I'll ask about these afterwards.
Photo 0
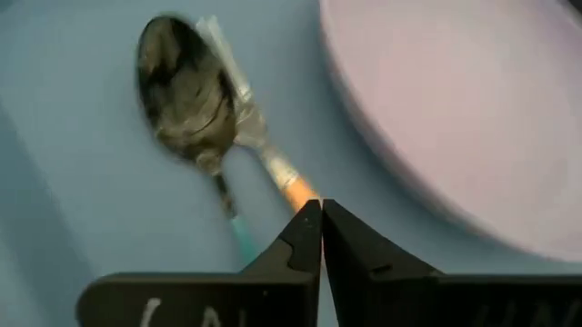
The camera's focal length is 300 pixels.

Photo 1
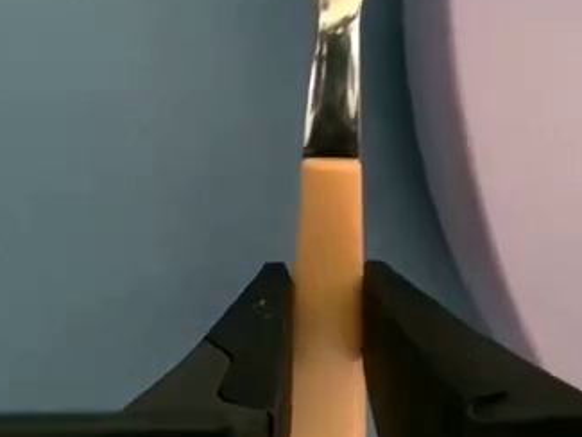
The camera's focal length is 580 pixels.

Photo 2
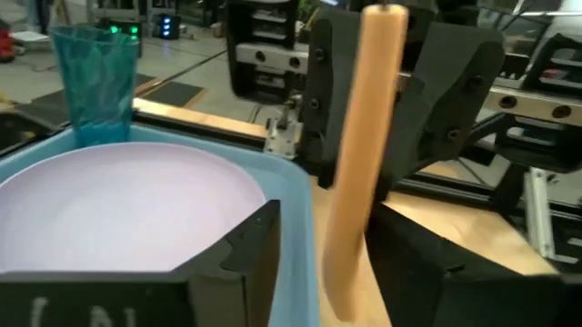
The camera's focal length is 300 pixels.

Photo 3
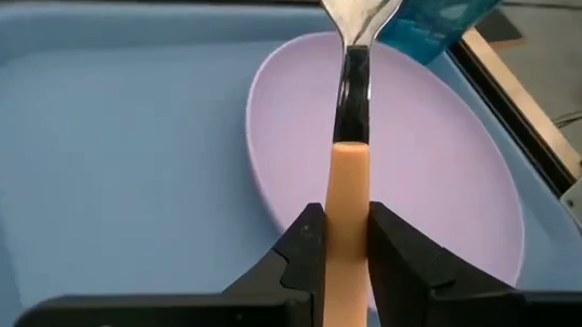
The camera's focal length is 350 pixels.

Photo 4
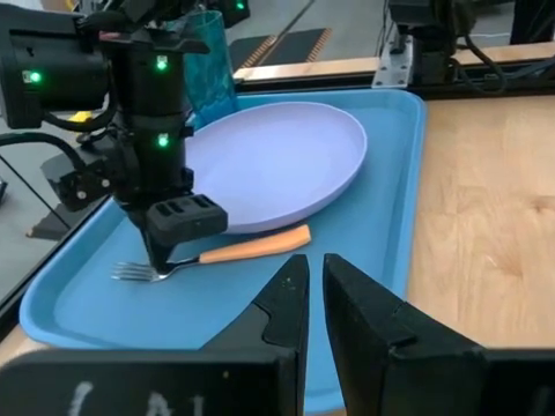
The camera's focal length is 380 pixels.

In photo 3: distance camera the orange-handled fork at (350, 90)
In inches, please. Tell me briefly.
Approximately 4.0 inches.
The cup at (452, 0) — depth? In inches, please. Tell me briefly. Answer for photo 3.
Approximately 12.1 inches.
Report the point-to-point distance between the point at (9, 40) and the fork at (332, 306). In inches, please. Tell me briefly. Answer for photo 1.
That's roughly 2.8 inches.
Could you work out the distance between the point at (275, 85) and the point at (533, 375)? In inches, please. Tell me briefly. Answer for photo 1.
approx 3.2 inches
